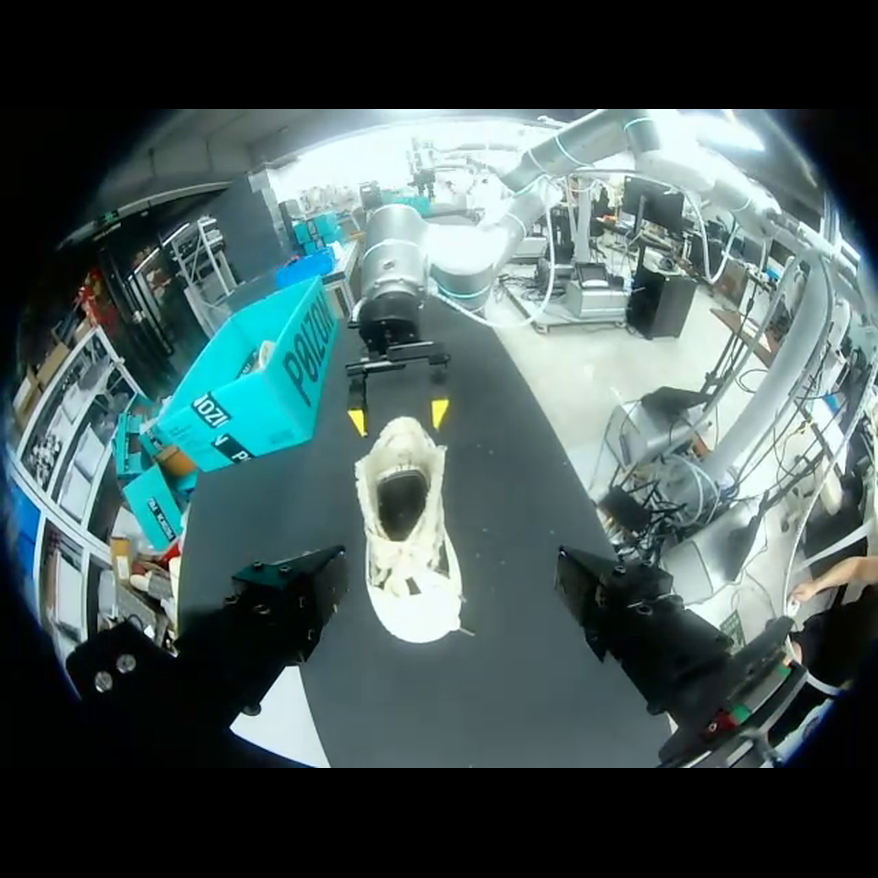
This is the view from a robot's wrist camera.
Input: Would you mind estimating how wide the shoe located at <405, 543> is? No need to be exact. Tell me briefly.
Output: Somewhere near 0.07 m.
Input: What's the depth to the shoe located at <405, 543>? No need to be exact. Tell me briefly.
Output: Looks like 0.24 m.
